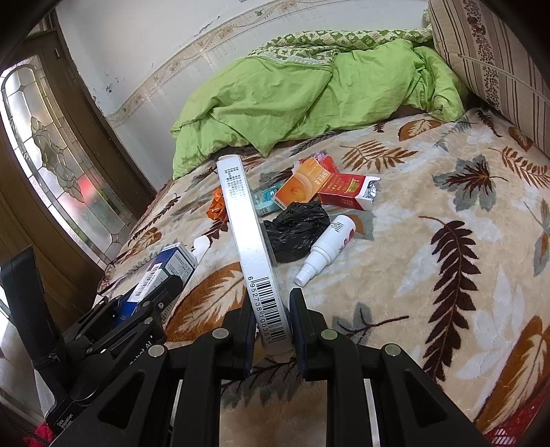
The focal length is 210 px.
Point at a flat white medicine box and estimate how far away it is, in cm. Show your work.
Position in the image: (251, 248)
Opposite edges: (240, 262), (268, 254)
Span in the image = √((268 - 240)² + (262 - 254)²) = 29 px
Actual span ≈ 1.4 cm
Distance = focal length · actual span / span in the image = 210 · 1.4 / 29 = 10.1 cm
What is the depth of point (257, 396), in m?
0.154
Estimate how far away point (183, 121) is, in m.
0.681
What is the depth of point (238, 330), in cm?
8.3
